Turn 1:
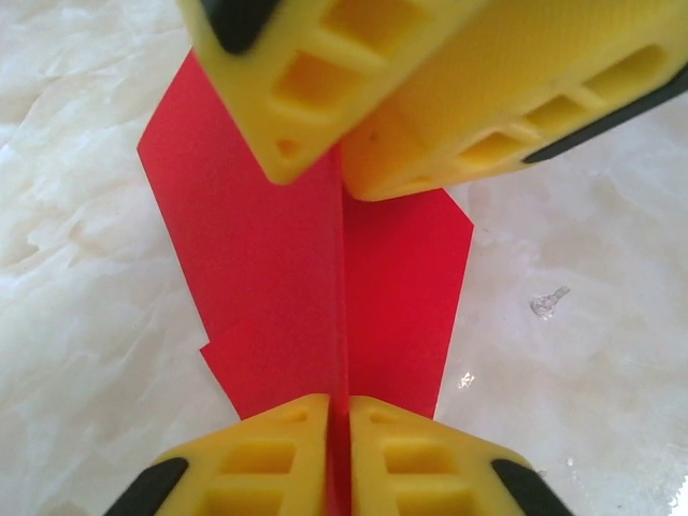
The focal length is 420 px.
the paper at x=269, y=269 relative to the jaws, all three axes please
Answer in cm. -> 2.2 to the left, 1.3 up, 4.7 forward
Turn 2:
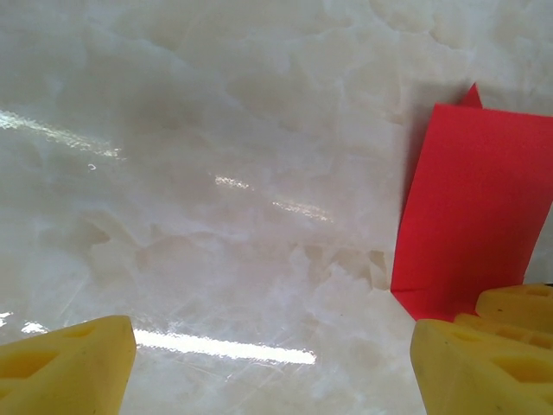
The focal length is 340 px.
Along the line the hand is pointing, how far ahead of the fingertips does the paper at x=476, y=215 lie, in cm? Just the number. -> 9.6
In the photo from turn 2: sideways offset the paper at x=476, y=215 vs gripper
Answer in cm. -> 11.1 to the right
